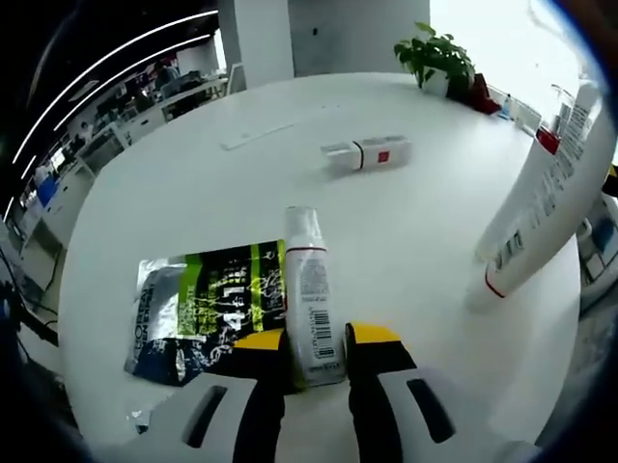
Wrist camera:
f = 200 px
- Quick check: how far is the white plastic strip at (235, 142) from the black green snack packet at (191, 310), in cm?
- 29 cm
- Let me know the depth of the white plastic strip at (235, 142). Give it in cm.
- 32 cm
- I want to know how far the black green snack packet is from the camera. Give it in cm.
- 13 cm
